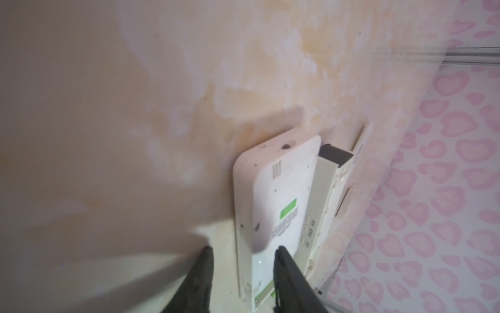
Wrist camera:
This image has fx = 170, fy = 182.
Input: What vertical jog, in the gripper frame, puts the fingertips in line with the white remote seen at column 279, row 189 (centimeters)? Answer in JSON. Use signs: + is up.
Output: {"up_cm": 3.5}
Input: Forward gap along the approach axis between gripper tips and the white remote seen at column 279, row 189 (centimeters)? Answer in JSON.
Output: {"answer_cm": 0.9}
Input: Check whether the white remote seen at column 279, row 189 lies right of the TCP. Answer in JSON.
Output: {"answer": true}
